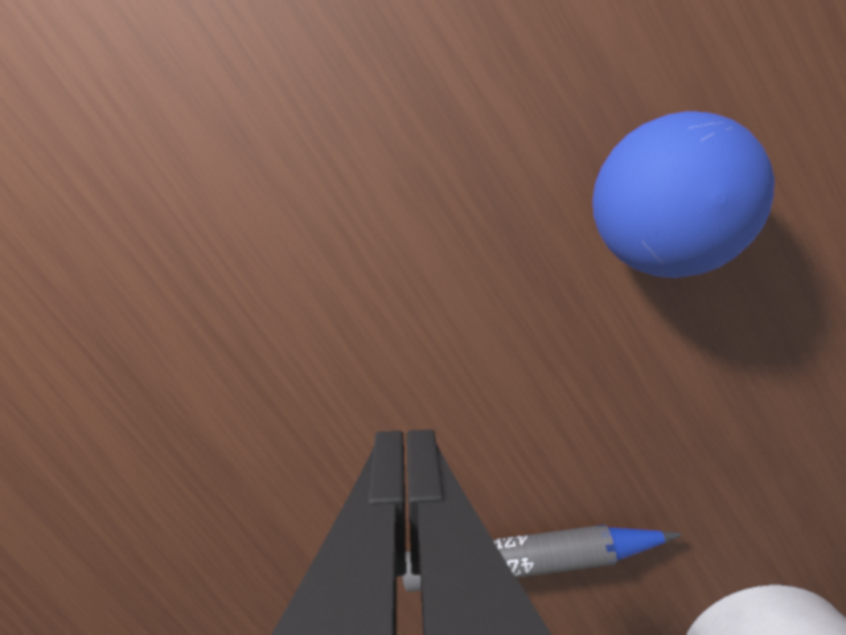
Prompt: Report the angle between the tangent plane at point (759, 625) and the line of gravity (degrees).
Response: 3 degrees

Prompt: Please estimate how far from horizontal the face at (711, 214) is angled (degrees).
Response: 9 degrees

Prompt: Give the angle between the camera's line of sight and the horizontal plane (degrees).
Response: 76 degrees

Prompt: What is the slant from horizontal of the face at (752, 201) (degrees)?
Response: 24 degrees

